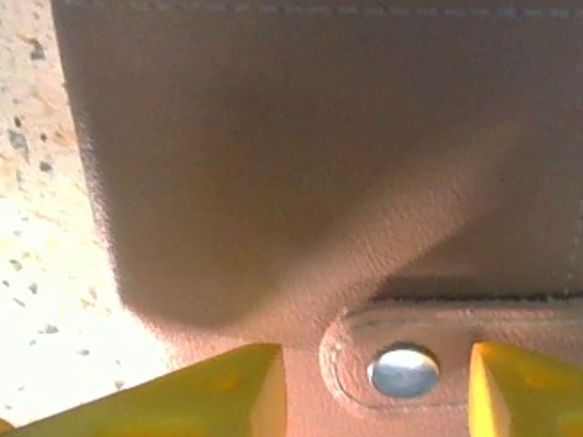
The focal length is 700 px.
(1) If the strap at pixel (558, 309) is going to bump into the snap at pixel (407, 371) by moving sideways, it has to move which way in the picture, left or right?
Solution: left
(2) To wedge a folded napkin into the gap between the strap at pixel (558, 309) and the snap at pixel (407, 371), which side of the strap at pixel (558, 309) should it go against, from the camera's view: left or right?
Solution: left
